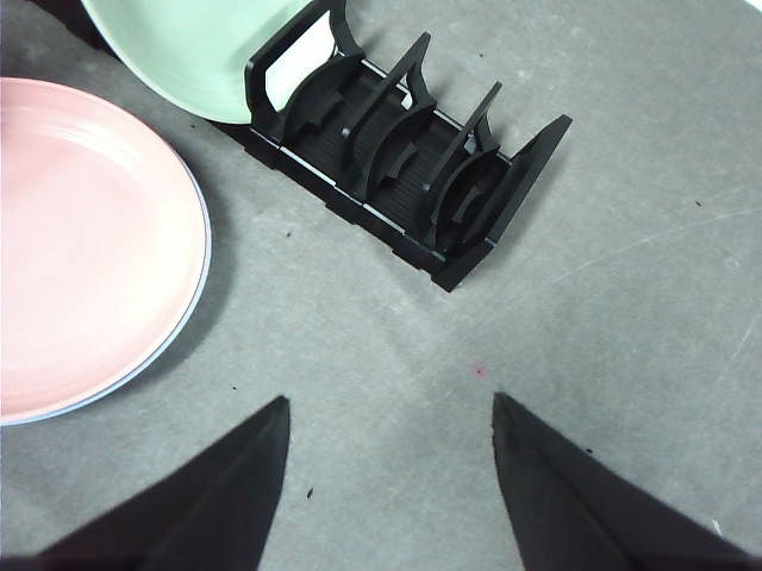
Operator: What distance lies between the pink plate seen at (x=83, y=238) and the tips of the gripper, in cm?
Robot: 27.8
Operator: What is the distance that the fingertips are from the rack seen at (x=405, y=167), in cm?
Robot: 29.2
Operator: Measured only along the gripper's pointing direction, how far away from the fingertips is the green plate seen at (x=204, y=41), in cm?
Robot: 27.2
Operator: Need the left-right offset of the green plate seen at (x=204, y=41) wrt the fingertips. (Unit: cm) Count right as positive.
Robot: -11.9
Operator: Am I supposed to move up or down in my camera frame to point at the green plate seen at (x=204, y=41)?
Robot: up
